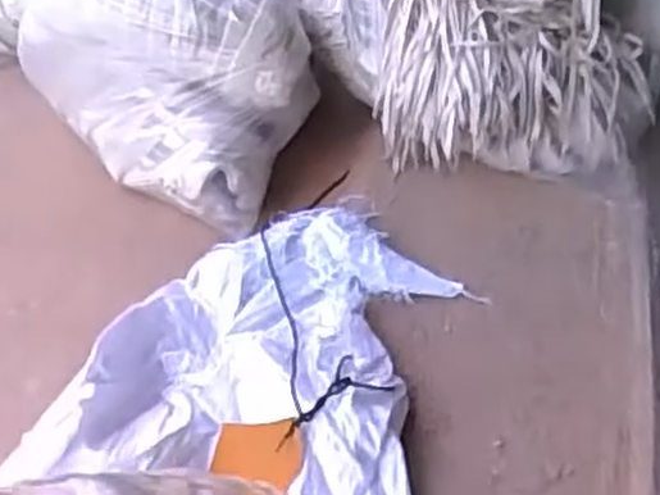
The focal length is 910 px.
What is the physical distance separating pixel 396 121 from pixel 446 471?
0.503 meters

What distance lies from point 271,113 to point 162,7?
0.654ft

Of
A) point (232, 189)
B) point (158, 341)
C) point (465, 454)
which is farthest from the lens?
point (232, 189)

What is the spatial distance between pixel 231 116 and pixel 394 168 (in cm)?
24.1

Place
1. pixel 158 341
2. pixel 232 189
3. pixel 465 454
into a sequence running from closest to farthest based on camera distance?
1. pixel 465 454
2. pixel 158 341
3. pixel 232 189

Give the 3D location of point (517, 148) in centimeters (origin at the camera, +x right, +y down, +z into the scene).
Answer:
(26.2, -13.9, 124.8)

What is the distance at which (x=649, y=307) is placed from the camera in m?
1.103

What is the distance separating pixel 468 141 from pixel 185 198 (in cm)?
39.3

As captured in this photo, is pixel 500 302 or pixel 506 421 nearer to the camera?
pixel 506 421

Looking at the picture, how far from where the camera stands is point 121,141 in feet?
4.320

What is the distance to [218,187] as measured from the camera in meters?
1.234

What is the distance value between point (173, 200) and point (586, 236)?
1.862ft

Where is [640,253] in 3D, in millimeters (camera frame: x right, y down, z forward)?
(410, 8, 1166)

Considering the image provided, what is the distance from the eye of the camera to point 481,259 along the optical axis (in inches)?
46.26

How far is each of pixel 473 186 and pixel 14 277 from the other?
0.627m

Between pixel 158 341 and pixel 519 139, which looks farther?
pixel 519 139

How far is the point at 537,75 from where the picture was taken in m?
1.199

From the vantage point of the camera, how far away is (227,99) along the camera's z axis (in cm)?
123.2

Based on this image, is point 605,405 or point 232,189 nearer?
point 605,405

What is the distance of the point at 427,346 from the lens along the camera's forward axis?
107.9 cm

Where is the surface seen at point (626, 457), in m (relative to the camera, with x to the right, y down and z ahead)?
(0.320, 0.227, 0.964)

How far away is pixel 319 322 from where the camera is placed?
108.6 cm

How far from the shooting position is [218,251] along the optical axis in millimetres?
1217
